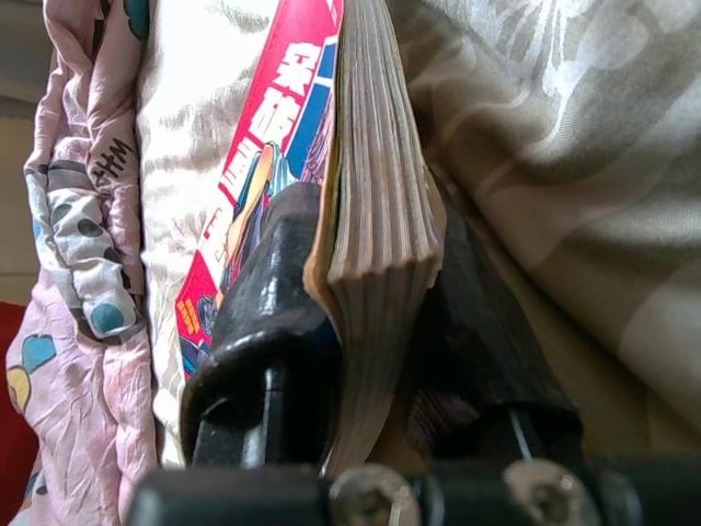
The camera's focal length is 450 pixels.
From the spot at pixel 358,70, how far is the spot at pixel 116,457?
a: 8.3 cm
b: 39.1 cm
c: 3.8 cm
d: 18.0 cm
b: 39.1 cm
So which is further, the spot at pixel 636,251 or the spot at pixel 104,70?
a: the spot at pixel 104,70
b: the spot at pixel 636,251
a: the spot at pixel 104,70
Tell which is farther away: the spot at pixel 148,459 or the spot at pixel 69,212.
a: the spot at pixel 69,212
b: the spot at pixel 148,459
a: the spot at pixel 69,212
Is the spot at pixel 358,70 in excess of 3 cm from the lens?
a: Yes
b: No
a: Yes
Distance between the spot at pixel 148,459 and the spot at pixel 636,251 please
a: 23.6 cm
b: 59.5 cm
c: 37.5 cm
d: 14.9 cm
c: 37.5 cm
how far away is the spot at pixel 411,334 from the camera in this shot
a: 19.7 cm
b: 6.6 cm
c: 3.9 cm
d: 11.4 cm
b: 6.6 cm
distance from the spot at pixel 104,70 to the spot at pixel 69,212?
a: 64.6 cm
b: 14.9 cm
c: 31.0 cm
d: 134.5 cm
b: 14.9 cm
quick q: the spot at pixel 116,457 under 50 cm from the cam?
a: No
b: Yes
b: Yes
